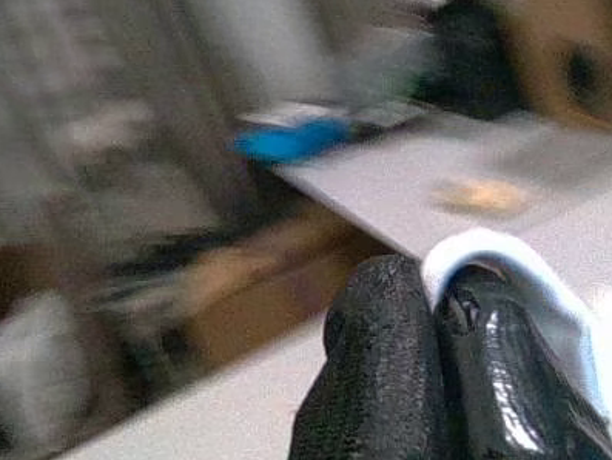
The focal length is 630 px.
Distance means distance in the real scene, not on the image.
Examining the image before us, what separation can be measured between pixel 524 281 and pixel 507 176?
0.79m

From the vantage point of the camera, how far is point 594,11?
761 millimetres

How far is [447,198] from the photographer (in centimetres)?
81.8

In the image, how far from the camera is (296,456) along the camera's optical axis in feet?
0.21

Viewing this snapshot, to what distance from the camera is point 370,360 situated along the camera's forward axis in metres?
0.07

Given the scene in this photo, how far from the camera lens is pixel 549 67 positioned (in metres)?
0.89

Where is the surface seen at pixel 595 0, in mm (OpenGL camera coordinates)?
(363, 288, -752)

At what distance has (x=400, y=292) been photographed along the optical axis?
7.8 cm

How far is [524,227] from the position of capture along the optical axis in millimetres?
688

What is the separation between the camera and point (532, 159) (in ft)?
2.79

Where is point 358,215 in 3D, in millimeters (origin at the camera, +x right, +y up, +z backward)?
(79, 19, -933)

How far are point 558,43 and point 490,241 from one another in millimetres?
866

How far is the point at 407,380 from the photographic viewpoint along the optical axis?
63 mm

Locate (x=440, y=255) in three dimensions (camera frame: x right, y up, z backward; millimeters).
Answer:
(19, -4, -87)
